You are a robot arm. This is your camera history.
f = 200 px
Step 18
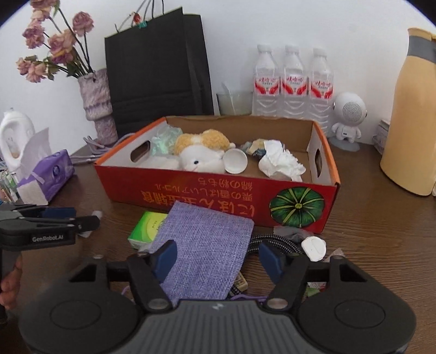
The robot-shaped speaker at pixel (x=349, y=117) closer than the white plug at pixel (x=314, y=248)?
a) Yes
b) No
b
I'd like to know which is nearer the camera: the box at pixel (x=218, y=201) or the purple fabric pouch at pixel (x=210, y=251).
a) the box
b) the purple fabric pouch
b
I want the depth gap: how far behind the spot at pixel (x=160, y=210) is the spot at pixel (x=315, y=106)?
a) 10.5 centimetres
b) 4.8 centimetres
a
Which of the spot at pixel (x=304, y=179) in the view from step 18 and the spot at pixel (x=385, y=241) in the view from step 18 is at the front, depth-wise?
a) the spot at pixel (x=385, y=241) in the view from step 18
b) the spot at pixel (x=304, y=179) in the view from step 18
a
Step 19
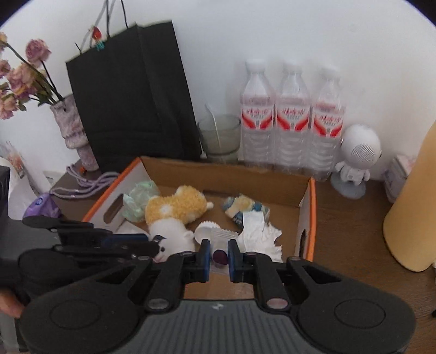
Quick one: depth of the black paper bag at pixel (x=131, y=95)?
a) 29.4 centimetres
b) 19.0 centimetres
a
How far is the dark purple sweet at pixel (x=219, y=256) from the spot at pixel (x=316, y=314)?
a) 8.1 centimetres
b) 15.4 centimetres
a
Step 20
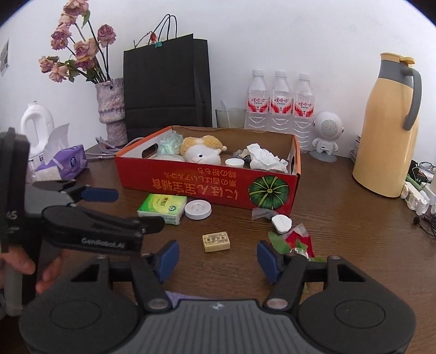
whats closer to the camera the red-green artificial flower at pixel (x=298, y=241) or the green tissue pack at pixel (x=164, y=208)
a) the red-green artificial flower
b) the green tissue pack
a
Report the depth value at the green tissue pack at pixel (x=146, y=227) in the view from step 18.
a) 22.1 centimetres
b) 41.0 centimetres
a
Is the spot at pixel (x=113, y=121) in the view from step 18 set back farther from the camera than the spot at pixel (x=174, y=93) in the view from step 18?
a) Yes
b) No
a
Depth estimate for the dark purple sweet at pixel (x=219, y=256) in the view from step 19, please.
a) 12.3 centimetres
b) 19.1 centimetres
a
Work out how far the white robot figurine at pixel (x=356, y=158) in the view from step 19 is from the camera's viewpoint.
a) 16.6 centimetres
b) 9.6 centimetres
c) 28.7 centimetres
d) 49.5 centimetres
c
